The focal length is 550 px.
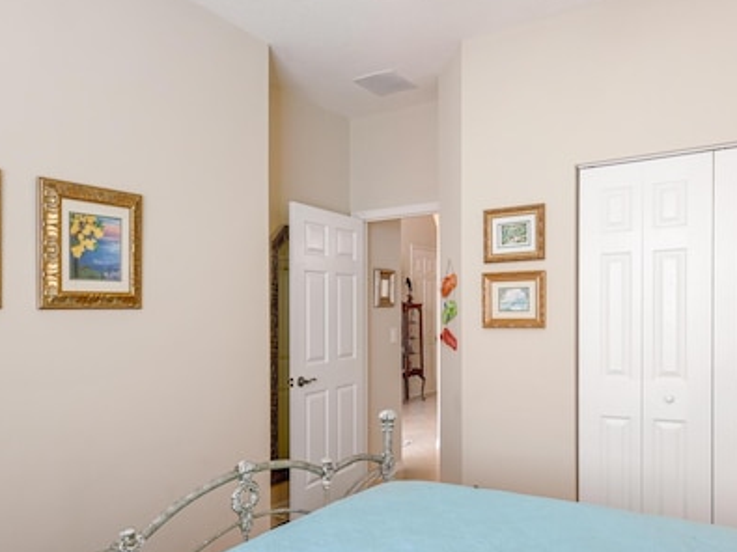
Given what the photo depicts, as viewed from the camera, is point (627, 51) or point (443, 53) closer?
point (627, 51)

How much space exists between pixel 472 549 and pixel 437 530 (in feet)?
0.48

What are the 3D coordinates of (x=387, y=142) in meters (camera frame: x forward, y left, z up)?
(4.16, -0.16, 0.98)

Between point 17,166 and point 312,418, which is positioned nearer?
point 17,166

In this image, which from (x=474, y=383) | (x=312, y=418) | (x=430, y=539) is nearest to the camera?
(x=430, y=539)

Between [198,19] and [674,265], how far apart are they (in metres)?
2.55

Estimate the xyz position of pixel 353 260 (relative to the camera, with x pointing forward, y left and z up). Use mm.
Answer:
(4102, 86, 108)

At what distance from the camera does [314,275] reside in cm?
371

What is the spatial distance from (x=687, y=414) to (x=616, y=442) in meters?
0.35

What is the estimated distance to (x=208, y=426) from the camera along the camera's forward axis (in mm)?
2819

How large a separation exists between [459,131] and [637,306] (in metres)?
1.35

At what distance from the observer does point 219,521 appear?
2.87m

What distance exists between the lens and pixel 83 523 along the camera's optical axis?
7.58 feet

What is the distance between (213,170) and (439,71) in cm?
149

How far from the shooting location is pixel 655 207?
95.3 inches

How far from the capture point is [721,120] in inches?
89.4

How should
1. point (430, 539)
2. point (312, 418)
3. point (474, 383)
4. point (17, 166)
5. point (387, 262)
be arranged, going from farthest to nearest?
point (387, 262)
point (312, 418)
point (474, 383)
point (17, 166)
point (430, 539)

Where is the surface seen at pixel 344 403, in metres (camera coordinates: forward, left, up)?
(3.91, 0.15, -0.92)

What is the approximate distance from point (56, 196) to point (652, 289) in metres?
2.52

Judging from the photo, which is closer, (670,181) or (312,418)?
(670,181)

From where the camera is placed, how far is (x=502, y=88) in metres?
2.91

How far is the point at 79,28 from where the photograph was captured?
2430 mm

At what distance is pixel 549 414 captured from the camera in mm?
2649
